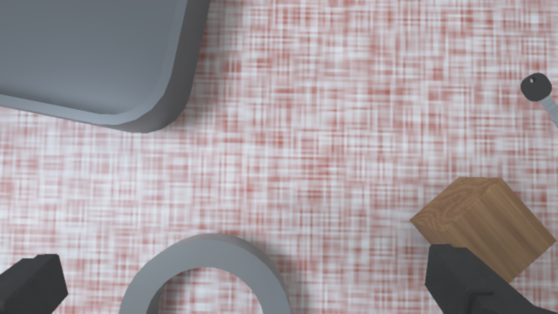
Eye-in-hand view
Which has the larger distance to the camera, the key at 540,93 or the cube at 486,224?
key
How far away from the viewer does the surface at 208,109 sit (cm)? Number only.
23.7
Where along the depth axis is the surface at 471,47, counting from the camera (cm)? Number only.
23.9
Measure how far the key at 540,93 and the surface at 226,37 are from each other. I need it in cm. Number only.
22.8
